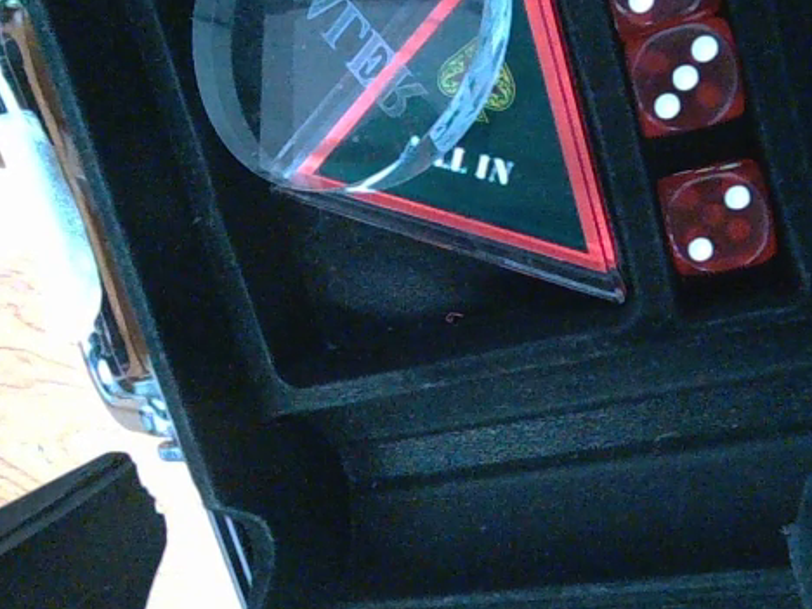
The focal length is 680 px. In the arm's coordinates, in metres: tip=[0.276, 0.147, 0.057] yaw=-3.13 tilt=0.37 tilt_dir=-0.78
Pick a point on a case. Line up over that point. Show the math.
Case: pixel (483, 425)
Going straight down, the gripper lands at: (525, 390)
Offset right in the image: about -0.009 m
Offset up in the image: about -0.010 m
Image right, in the arm's axes = (cos(yaw), sin(yaw)) = (cos(-3.13), sin(-3.13)) = (-1.000, -0.012)
Image up, in the arm's axes = (-sin(yaw), cos(yaw)) = (0.012, -1.000)
Move = offset right * image right + offset up * image up = -0.009 * (-1.000, -0.012) + (-0.010) * (0.012, -1.000) = (0.009, 0.010) m
Goal = tip + move = (0.276, 0.147) + (0.009, 0.010) = (0.285, 0.157) m
Length of the move = sqrt(0.009^2 + 0.010^2) = 0.013 m
Lined up to begin with (within 0.02 m)? 0.013 < 0.02, so yes
